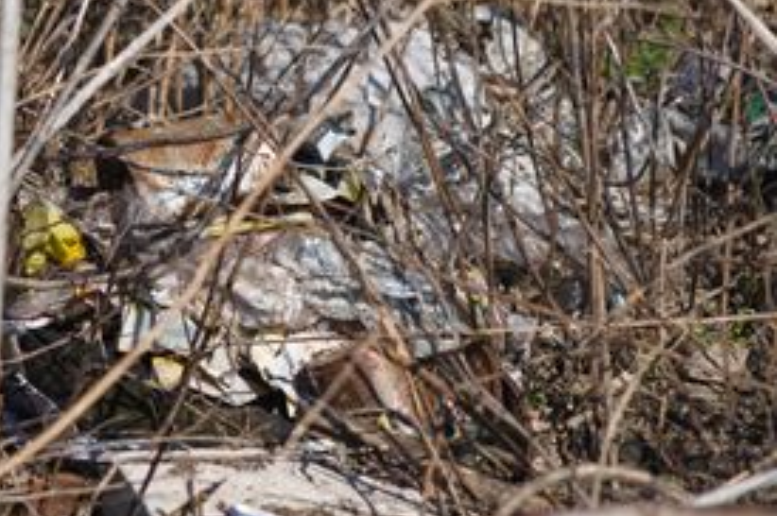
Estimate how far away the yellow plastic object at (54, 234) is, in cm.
795.3
